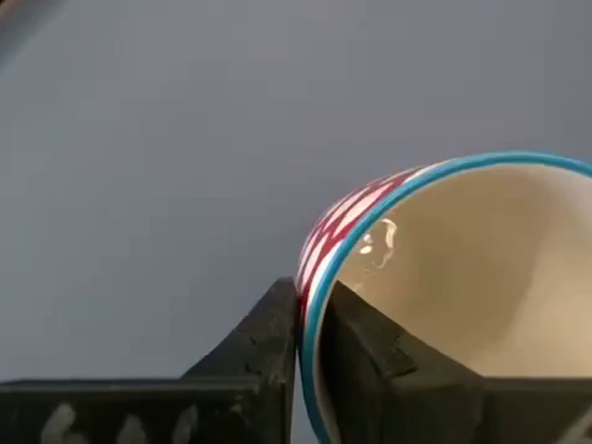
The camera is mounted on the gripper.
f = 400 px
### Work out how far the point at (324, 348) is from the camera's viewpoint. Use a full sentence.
The depth of the point at (324, 348) is 8.9 centimetres.

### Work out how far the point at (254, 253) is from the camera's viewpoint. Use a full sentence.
The depth of the point at (254, 253) is 17.9 centimetres.

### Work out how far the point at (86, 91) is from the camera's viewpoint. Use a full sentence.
The depth of the point at (86, 91) is 17.1 centimetres.

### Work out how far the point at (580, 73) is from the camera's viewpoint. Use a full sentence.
The depth of the point at (580, 73) is 19.1 centimetres.

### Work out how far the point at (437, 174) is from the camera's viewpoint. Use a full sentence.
The depth of the point at (437, 174) is 8.7 centimetres.

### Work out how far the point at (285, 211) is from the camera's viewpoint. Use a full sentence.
The depth of the point at (285, 211) is 18.0 centimetres.

